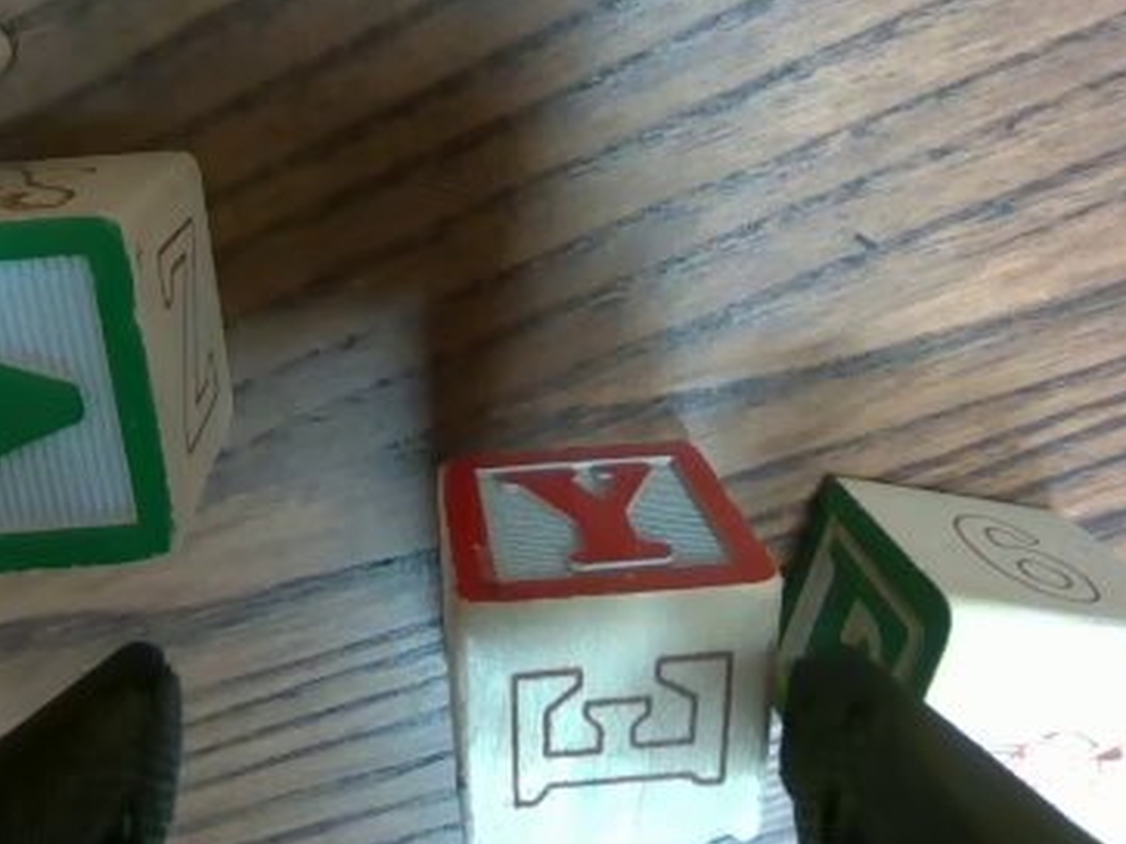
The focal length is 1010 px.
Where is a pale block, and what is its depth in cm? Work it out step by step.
Position in the image: (609, 575)
Edges: (450, 660), (769, 640)
Size in pixels = sqrt((769 - 450)^2 + (660 - 640)^2) = 320 px
Real size ≈ 2.9 cm
Depth = focal length * real size / size in pixels = 1010 * 2.9 / 320 = 9.2 cm
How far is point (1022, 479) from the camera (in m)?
0.123
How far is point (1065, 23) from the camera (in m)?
0.105
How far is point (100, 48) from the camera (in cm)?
10.0
